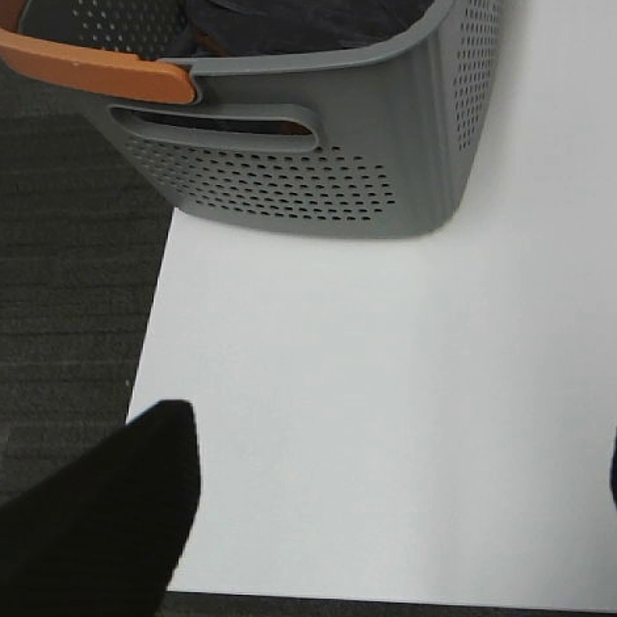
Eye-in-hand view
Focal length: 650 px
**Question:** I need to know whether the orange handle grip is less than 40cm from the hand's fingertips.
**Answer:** yep

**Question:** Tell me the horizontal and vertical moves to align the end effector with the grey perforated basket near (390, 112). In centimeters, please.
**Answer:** 0.4 to the left / 3.2 up

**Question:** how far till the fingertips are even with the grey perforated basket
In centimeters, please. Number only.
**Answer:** 23.6

